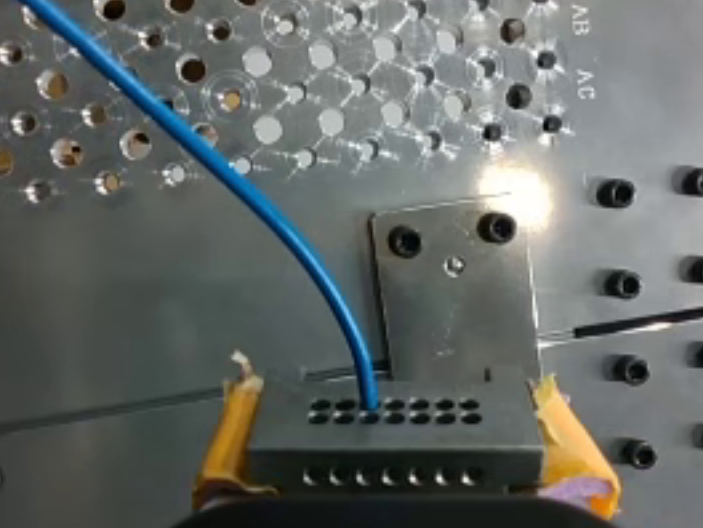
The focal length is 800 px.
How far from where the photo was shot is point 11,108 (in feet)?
0.791

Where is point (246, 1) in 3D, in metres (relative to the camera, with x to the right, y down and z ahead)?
(-0.031, -0.078, 0.246)

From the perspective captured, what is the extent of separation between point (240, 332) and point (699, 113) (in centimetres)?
16.6

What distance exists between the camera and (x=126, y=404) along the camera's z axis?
0.254 m

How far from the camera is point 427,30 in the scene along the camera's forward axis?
25.1cm

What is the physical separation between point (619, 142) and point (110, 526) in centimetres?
20.6

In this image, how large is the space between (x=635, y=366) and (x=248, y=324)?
0.131 meters

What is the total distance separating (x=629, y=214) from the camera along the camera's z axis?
0.265m

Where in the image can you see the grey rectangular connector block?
[395, 428]

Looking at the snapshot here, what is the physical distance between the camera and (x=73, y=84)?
0.242 metres

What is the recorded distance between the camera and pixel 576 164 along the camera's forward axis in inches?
10.27

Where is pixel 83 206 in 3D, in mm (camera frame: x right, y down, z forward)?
(-80, -17, 246)

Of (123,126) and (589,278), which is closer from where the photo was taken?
(123,126)

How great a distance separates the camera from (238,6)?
0.802 ft

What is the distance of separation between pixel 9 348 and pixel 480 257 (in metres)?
0.148

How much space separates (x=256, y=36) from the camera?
0.246 metres

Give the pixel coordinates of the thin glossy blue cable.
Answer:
(225, 172)
